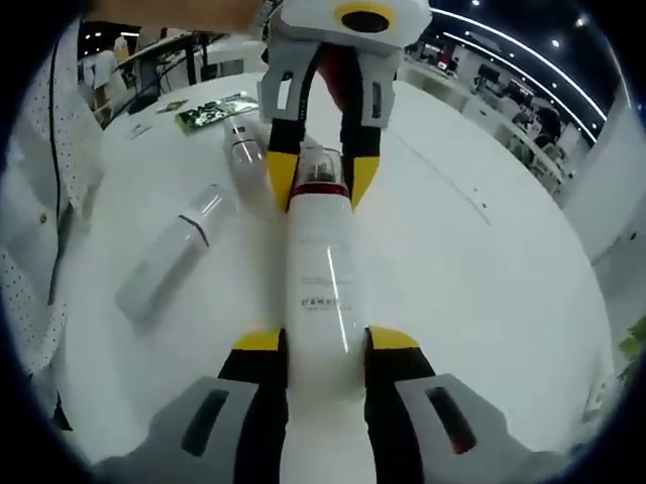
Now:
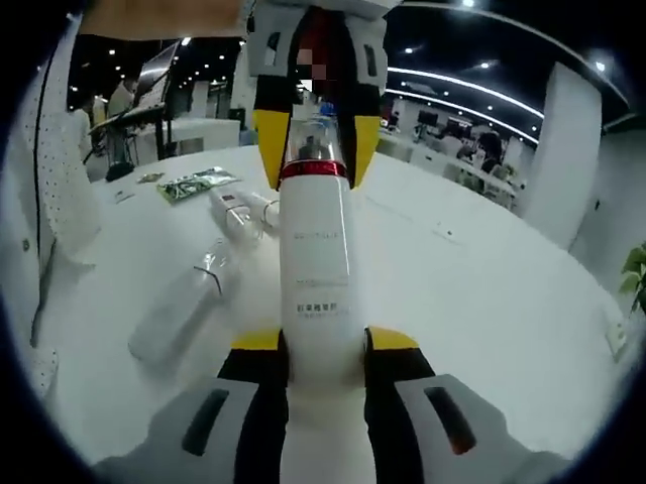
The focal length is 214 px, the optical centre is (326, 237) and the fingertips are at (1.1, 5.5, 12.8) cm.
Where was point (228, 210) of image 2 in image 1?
[236, 144]
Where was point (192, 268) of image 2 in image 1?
[181, 218]
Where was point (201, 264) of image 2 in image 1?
[192, 213]
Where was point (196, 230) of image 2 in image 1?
[204, 162]
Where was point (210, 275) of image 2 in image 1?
[197, 228]
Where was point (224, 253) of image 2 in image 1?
[221, 194]
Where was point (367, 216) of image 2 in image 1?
[398, 163]
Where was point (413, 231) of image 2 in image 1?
[442, 192]
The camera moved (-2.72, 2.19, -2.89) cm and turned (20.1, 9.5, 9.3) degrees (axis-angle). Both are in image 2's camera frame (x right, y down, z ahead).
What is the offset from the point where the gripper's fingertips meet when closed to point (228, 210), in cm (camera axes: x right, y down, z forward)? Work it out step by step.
Match in image 1: (236, 144)
Lens distortion: too large to triangulate
Estimated depth ≈ 22.4 cm
Right of the camera ≈ -11.2 cm
Down from the camera ≈ -3.1 cm
Offset = (right, down, depth) - fingertips = (-11.2, -3.1, 22.4) - (1.1, 5.5, 12.8) = (-12.3, -8.6, 9.6) cm
Between the fingers? no
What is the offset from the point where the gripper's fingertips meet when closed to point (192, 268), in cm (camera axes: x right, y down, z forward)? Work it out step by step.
Match in image 1: (181, 218)
Lens distortion: too large to triangulate
Estimated depth ≈ 13.7 cm
Right of the camera ≈ -10.1 cm
Down from the camera ≈ 2.4 cm
Offset = (right, down, depth) - fingertips = (-10.1, 2.4, 13.7) - (1.1, 5.5, 12.8) = (-11.2, -3.1, 0.9) cm
Between the fingers? no
